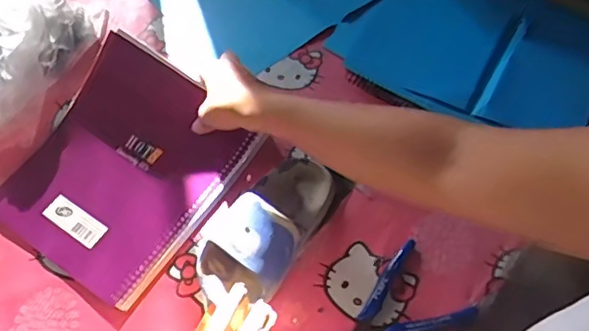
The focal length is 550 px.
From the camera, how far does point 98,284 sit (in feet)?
1.760

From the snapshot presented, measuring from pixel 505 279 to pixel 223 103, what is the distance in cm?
32.0

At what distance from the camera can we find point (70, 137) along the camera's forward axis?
0.616m

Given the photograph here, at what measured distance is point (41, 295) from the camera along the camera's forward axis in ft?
1.763

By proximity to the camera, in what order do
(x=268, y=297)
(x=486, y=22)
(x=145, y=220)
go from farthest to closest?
(x=486, y=22) → (x=145, y=220) → (x=268, y=297)

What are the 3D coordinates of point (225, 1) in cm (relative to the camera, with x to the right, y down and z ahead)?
(-10.0, -23.7, 79.0)

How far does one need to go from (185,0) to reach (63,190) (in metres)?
0.316

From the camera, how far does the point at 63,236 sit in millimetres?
566

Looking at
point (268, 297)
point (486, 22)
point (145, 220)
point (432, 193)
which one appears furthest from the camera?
point (486, 22)

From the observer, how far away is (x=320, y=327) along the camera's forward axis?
522 millimetres

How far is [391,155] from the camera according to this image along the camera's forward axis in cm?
45.0

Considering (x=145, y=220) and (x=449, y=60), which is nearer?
(x=145, y=220)

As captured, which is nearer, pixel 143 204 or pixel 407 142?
pixel 407 142

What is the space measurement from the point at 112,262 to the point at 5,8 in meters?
0.328

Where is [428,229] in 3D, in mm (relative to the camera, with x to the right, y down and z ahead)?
(134, 64, 571)

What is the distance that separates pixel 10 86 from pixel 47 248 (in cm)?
19.1

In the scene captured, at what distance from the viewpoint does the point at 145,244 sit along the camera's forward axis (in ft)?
1.838

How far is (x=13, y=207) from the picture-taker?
58.1 cm

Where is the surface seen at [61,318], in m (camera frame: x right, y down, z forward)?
(-0.224, 0.147, 0.525)

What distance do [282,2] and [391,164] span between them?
1.333 ft

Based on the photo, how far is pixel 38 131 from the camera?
63.1 cm

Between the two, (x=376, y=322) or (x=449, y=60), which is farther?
(x=449, y=60)

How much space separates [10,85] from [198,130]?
0.719 feet
